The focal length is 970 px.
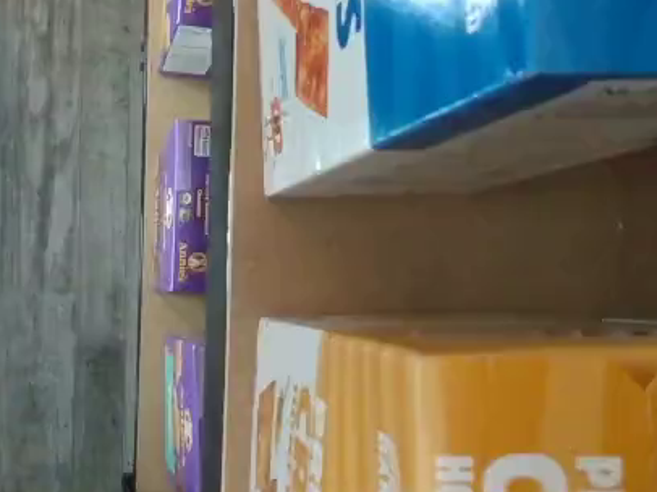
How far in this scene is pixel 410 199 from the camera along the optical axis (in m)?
0.346

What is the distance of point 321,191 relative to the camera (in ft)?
1.011

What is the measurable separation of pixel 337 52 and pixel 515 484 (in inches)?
5.15

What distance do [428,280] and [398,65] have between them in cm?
17.0

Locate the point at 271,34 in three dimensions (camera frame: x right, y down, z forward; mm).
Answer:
(-18, -67, 307)

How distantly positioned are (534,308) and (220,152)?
0.132 metres

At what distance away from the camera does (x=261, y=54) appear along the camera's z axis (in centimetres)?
32.5

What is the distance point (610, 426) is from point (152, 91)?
901 mm

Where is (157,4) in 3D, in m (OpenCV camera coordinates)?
(-0.170, -0.241, 0.974)

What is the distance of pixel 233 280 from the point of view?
33.0 centimetres

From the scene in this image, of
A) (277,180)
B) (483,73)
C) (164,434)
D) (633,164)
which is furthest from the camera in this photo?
(164,434)

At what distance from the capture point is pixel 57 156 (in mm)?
1023

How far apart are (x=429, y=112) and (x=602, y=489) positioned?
0.071 metres

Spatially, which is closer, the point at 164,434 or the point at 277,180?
the point at 277,180

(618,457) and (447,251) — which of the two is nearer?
(618,457)

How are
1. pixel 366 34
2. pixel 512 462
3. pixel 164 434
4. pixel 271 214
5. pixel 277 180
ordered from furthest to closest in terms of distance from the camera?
pixel 164 434 > pixel 271 214 > pixel 277 180 > pixel 366 34 > pixel 512 462

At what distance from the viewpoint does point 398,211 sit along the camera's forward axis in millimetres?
345

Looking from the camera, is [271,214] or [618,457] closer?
[618,457]

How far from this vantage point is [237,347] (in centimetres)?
32.9

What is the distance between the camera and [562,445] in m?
0.123

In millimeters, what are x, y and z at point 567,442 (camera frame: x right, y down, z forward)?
(30, 25, 123)

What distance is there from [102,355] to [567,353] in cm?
94.3

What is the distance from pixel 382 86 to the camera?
7.63 inches
